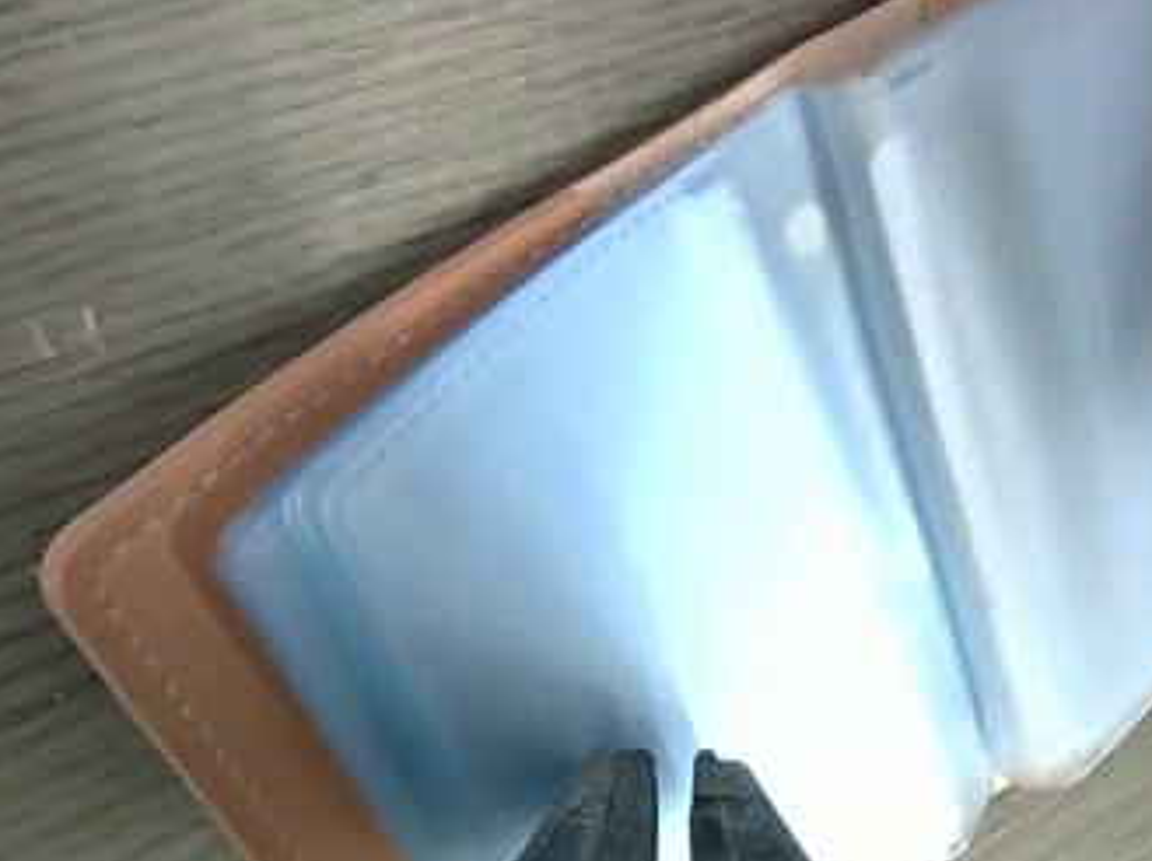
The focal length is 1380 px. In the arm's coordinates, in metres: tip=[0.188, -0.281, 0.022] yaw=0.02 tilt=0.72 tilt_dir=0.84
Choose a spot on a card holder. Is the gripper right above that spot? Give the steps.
Card holder: pixel (758, 460)
Spot straight below the gripper: (616, 744)
Error right in the image ≈ 0.013 m
Error up in the image ≈ 0.034 m
Image right, in the arm's axes = (cos(yaw), sin(yaw)) = (cos(0.02), sin(0.02)) = (1.000, 0.020)
Image up, in the arm's axes = (-sin(yaw), cos(yaw)) = (-0.020, 1.000)
Move = error right × image right + error up × image up = 0.013 × (1.000, 0.020) + 0.034 × (-0.020, 1.000) = (0.012, 0.034) m
Goal = tip + move = (0.188, -0.281) + (0.012, 0.034) = (0.200, -0.247) m
Distance to move = √(0.012² + 0.034²) = 0.036 m
Lined up (within 0.02 m)? 0.036 ≥ 0.02, so no
